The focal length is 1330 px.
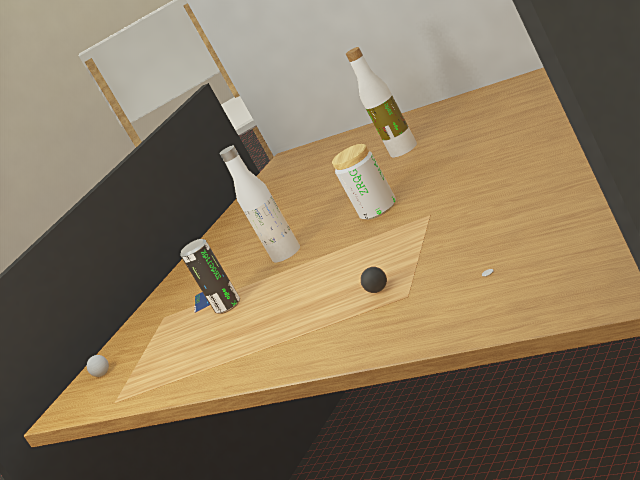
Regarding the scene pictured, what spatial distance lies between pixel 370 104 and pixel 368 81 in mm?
46

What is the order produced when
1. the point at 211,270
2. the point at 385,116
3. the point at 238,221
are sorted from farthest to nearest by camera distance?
the point at 238,221 > the point at 385,116 > the point at 211,270

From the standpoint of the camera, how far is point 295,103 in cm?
302.9

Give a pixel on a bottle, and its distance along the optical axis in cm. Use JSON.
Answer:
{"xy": [381, 107], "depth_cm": 263.6}

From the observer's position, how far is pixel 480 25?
8.950 ft

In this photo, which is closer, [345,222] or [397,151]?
[345,222]

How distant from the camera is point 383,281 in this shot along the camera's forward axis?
83.29 inches

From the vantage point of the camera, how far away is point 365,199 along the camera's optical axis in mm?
2416

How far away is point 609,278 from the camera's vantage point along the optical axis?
1798 mm

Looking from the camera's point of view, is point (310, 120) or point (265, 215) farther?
point (310, 120)

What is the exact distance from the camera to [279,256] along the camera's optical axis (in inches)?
97.51

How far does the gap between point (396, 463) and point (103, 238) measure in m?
0.798

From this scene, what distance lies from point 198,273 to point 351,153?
1.160 feet

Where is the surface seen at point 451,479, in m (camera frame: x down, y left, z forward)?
(0.492, -0.270, 2.722)

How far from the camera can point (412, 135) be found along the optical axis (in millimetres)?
2682

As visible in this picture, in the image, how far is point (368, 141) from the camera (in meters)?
2.863

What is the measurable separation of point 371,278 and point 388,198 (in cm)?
34.9

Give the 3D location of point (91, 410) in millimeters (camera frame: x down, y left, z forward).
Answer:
(295, 396, 2296)
